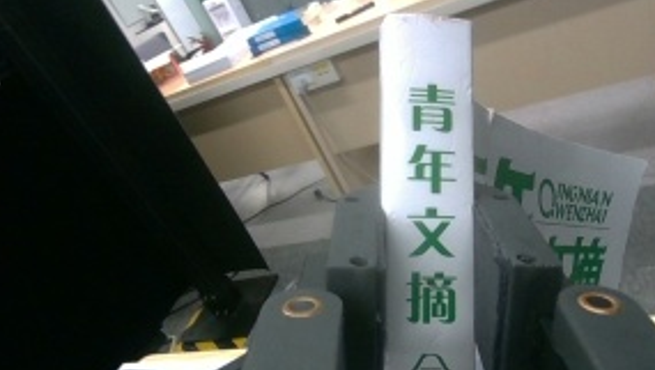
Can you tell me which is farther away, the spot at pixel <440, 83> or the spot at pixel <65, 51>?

Probably the spot at pixel <65, 51>.

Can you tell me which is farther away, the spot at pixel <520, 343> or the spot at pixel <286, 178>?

Probably the spot at pixel <286, 178>.

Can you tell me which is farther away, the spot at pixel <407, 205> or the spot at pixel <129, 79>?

Probably the spot at pixel <129, 79>.

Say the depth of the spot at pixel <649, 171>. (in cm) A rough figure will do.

That's 145 centimetres.

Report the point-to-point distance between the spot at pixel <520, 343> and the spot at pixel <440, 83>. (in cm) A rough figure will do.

Approximately 5 centimetres.

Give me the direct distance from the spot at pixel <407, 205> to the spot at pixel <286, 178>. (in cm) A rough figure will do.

Approximately 252 centimetres.

